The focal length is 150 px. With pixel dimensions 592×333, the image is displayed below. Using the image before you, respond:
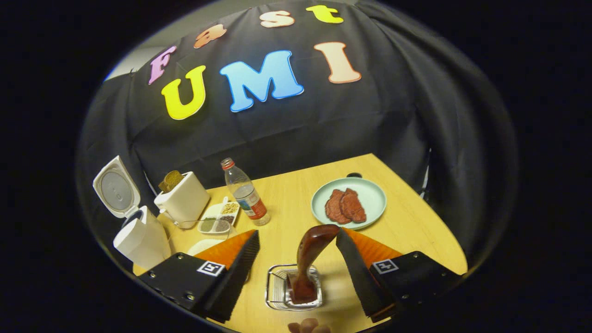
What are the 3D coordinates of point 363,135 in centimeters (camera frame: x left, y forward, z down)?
(-31.2, 64.8, -18.0)

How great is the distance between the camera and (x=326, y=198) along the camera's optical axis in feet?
1.369

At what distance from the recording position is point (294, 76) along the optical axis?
0.549 meters

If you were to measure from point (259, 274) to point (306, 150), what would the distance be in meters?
0.595

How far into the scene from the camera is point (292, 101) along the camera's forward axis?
1.960ft

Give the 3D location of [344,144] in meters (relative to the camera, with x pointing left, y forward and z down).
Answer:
(-0.223, 0.674, -0.132)

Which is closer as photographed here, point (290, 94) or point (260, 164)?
point (290, 94)

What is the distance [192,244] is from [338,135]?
77.6 centimetres

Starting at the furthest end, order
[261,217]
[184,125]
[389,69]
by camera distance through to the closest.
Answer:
[184,125]
[389,69]
[261,217]

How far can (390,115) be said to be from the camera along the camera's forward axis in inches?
23.16

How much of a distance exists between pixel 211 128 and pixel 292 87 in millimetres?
443

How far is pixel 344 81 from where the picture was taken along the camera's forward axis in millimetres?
546

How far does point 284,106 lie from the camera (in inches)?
23.94

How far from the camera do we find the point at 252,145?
0.681 m

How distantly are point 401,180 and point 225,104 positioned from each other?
794mm

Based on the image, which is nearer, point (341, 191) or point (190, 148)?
point (341, 191)

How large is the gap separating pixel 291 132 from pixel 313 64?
391 mm

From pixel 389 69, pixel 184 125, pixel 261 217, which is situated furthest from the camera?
pixel 184 125

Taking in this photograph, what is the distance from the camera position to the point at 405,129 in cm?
60.0

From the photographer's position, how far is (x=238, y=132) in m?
0.649

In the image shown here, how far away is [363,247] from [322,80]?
0.693m

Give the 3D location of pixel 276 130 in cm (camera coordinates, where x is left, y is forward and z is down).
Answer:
(9.4, 65.5, -19.5)

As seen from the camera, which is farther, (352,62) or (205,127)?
(205,127)
